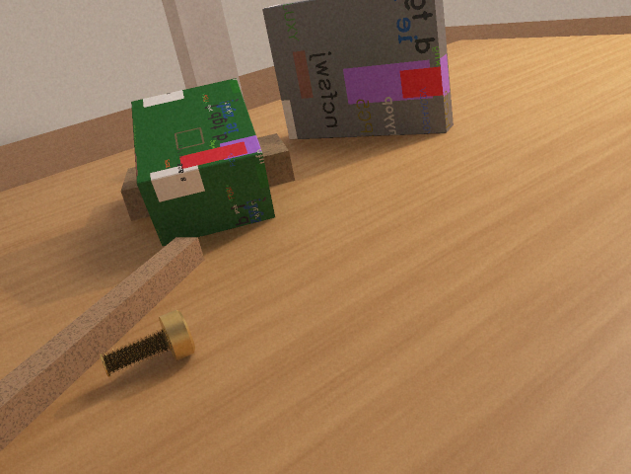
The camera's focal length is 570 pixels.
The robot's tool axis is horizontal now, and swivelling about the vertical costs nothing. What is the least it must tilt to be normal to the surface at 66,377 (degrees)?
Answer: 0°
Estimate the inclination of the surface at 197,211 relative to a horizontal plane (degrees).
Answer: 70°
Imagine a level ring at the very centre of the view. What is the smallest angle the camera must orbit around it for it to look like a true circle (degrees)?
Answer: 66°
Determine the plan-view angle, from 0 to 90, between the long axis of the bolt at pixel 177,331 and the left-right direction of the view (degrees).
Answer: 28°
